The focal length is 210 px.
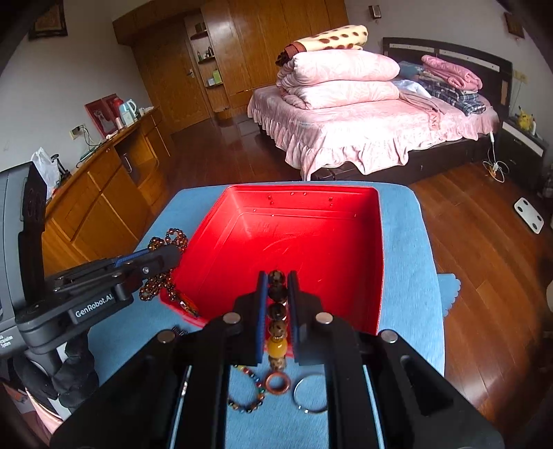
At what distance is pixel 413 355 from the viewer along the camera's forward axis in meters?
0.048

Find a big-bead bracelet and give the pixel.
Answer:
[277,294]

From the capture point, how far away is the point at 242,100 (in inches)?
112.03

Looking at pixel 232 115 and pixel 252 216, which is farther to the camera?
pixel 232 115

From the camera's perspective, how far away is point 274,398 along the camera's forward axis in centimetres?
17.7

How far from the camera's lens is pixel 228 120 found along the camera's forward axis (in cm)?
302.3

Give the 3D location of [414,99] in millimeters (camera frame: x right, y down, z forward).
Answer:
(822, -763, 902)

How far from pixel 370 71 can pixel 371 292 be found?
1156 millimetres

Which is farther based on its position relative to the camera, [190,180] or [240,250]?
[190,180]

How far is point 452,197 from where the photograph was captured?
0.957 m

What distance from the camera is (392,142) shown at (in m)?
0.854

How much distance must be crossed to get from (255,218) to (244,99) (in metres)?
3.169

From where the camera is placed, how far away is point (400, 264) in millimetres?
259

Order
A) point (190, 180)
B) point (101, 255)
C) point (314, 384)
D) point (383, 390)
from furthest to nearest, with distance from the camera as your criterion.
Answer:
point (190, 180), point (101, 255), point (314, 384), point (383, 390)

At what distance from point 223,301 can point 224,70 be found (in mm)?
3319

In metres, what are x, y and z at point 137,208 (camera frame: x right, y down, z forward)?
(-0.932, -0.120, 1.189)

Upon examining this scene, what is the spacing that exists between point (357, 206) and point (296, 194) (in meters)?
0.098

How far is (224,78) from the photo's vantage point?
8.319 feet
